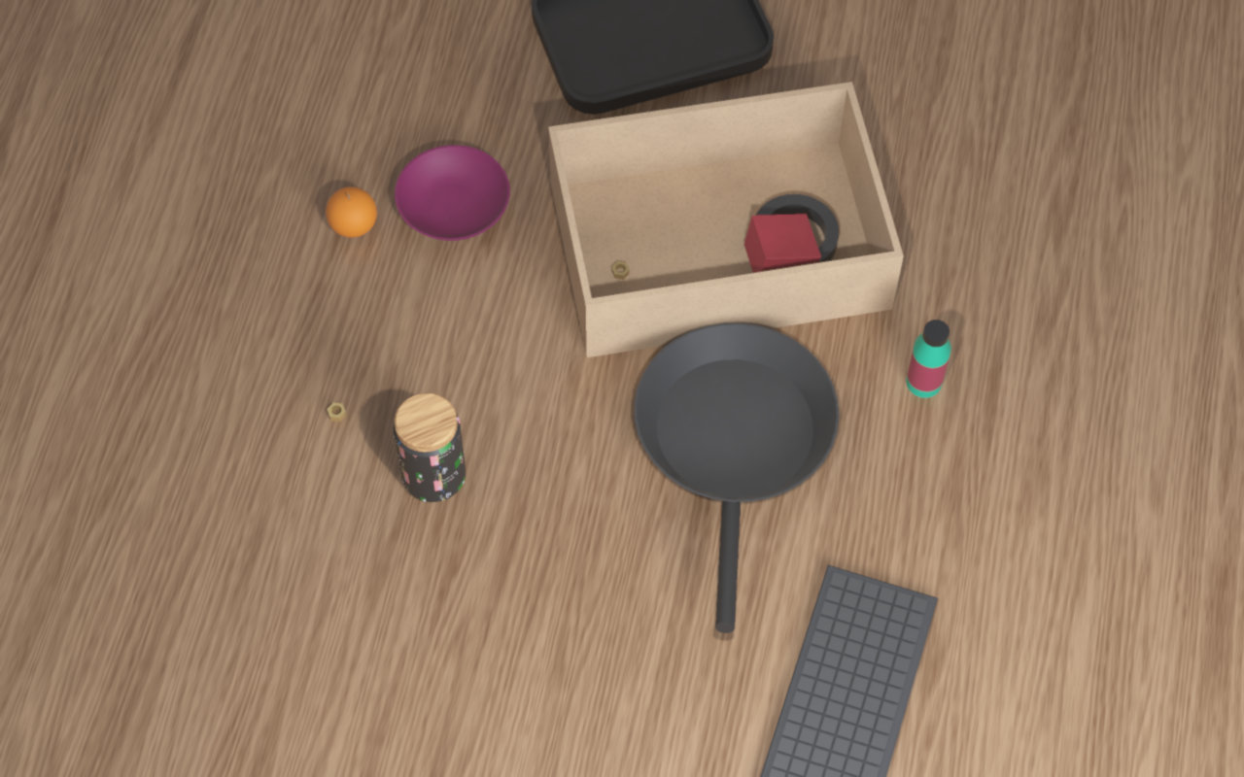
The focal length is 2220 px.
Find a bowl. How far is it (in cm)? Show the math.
Location: (452, 192)
Edges: (395, 192), (509, 192)
Span in pixels = 509 − 395 = 114 px
Actual span ≈ 14.3 cm
Distance from the camera = focal length × actual span ÷ span in pixels = 2220 × 14.3 ÷ 114 = 278.5 cm
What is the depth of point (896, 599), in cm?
251.1
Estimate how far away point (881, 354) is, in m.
2.689
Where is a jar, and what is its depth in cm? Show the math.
Location: (430, 447)
Edges: (398, 451), (461, 443)
Span in pixels = √((461 − 398)² + (451 − 443)²) = 64 px
Actual span ≈ 7.2 cm
Distance from the camera = focal length × actual span ÷ span in pixels = 2220 × 7.2 ÷ 64 = 249.8 cm
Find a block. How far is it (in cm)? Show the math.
Location: (780, 242)
Edges: (745, 245), (813, 235)
Span in pixels = √((813 − 745)² + (245 − 235)²) = 69 px
Actual span ≈ 8.3 cm
Distance from the camera = focal length × actual span ÷ span in pixels = 2220 × 8.3 ÷ 69 = 267.0 cm
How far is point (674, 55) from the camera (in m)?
2.907
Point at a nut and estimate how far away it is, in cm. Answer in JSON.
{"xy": [621, 266], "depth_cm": 274.1}
